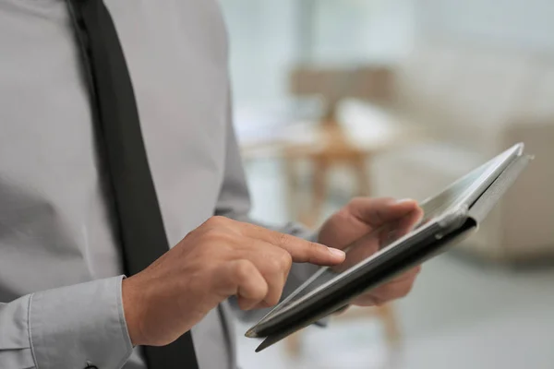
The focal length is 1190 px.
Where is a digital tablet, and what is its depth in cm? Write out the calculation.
Pixel: (395, 248)
Edge pixels: (251, 337), (528, 160)
Span in the image = √((528 − 251)² + (337 − 160)²) = 329 px
Physical span ≈ 23.9 cm
Depth = focal length × physical span ÷ span in the image = 1190 × 23.9 ÷ 329 = 86.4 cm
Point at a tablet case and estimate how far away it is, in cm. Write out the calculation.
Pixel: (433, 246)
Edge pixels: (256, 351), (530, 158)
Span in the image = √((530 − 256)² + (351 − 158)²) = 335 px
Physical span ≈ 24.6 cm
Depth = focal length × physical span ÷ span in the image = 1190 × 24.6 ÷ 335 = 87.4 cm
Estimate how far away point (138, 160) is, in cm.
109.8
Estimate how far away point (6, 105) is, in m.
1.049
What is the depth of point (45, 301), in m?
0.963
